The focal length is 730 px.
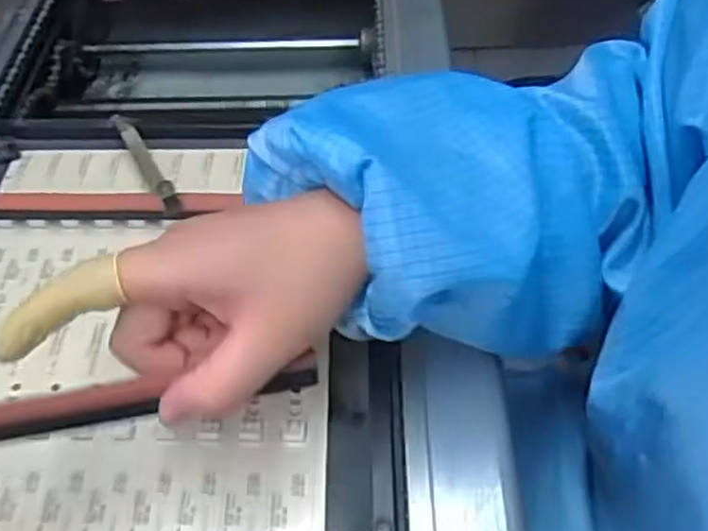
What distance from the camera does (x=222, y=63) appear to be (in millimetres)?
667

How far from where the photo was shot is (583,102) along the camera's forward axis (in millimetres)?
341

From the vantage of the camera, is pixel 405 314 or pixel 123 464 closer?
pixel 405 314

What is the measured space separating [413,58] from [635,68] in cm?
23.7

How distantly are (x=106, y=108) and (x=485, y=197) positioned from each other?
412 mm

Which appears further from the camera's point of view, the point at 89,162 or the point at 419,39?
the point at 419,39

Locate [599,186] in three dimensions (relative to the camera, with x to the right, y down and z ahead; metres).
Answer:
(0.118, -0.039, 0.354)

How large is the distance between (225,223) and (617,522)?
228 mm

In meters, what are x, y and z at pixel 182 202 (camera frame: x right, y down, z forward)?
(-0.099, -0.037, 0.411)

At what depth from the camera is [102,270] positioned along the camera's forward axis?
0.271m

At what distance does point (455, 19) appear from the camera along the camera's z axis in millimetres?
2198

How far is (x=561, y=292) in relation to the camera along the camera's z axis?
368 mm

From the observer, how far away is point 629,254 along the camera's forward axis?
361 millimetres

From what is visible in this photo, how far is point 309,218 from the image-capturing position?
28.6 cm

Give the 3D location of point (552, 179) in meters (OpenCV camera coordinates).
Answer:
(0.091, -0.041, 0.335)

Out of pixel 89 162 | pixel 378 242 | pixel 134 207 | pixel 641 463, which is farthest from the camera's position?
pixel 89 162

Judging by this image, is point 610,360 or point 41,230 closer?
point 610,360

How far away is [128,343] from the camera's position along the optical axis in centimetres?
29.0

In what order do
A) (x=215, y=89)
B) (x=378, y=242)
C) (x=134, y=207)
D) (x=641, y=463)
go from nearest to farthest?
(x=378, y=242) < (x=641, y=463) < (x=134, y=207) < (x=215, y=89)

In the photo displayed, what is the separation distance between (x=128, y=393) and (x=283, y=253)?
0.080m

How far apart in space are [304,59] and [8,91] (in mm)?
269

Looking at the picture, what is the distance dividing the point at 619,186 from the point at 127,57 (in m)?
0.500

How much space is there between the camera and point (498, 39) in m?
2.234
